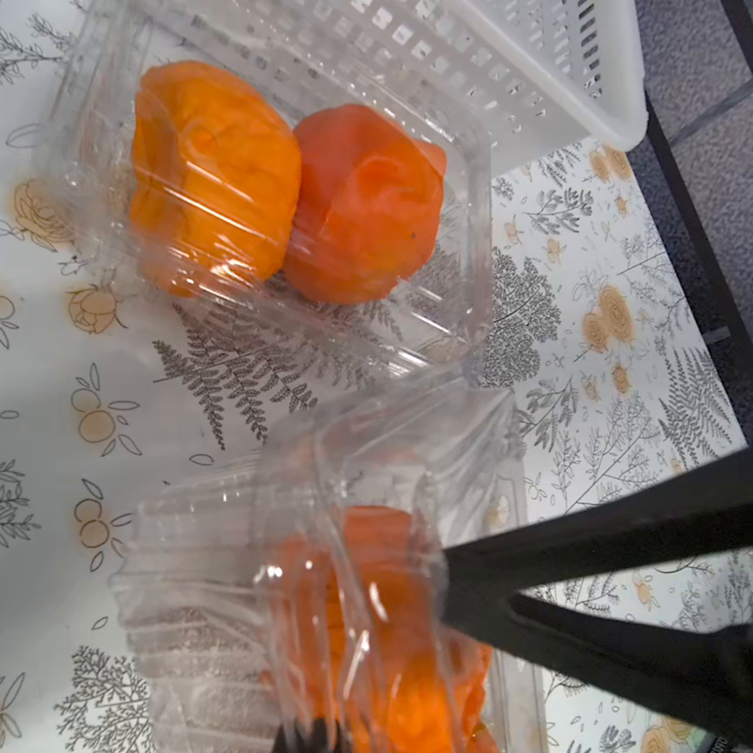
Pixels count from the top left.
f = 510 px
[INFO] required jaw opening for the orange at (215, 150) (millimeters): 57
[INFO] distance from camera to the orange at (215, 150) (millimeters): 169
